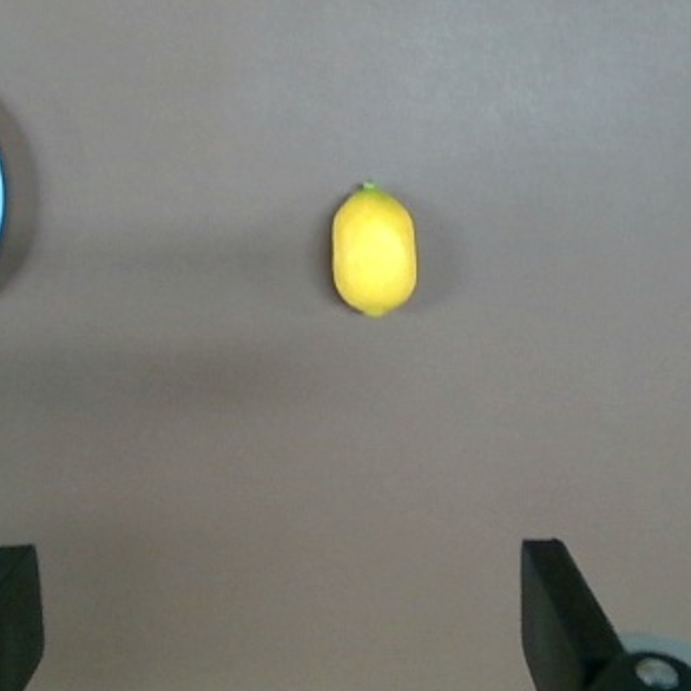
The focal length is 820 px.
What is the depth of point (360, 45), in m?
0.584
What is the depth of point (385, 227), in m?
0.544
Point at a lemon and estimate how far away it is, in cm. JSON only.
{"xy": [370, 225], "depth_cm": 54.6}
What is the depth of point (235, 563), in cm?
63.5
